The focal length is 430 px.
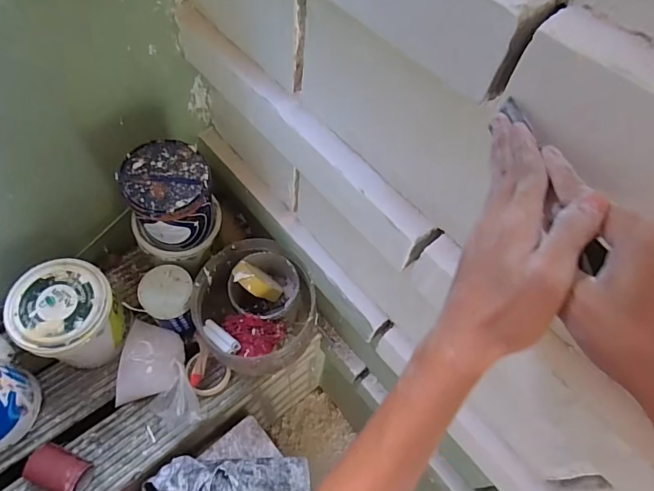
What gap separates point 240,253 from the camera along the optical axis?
2.919ft

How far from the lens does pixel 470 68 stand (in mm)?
331

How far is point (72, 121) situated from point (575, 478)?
0.970m

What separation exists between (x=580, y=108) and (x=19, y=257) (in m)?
1.013

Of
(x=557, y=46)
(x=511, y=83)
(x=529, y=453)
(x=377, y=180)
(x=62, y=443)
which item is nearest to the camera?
(x=557, y=46)

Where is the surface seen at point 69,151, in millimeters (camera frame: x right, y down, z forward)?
(-480, -175, 796)

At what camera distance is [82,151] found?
80.9cm

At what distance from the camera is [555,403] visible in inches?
18.26

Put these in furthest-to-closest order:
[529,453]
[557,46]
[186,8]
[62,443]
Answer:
[62,443], [186,8], [529,453], [557,46]

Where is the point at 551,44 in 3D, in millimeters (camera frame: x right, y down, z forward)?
(144, -129, 273)

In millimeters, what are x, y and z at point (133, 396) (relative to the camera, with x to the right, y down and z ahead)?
(-409, 318, 902)

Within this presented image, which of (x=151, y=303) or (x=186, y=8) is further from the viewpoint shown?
(x=151, y=303)

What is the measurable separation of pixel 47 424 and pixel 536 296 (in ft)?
3.327

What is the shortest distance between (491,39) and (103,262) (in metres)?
0.998

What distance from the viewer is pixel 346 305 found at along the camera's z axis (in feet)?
2.638

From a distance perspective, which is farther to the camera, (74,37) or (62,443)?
(62,443)

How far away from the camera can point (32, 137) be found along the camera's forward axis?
2.425 feet

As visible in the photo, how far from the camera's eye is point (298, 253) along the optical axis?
85.8 centimetres

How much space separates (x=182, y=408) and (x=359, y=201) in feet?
1.943

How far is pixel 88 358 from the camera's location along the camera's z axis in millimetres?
921

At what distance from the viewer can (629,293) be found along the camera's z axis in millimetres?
227

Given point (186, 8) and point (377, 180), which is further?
point (186, 8)

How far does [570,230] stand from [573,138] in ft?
0.269
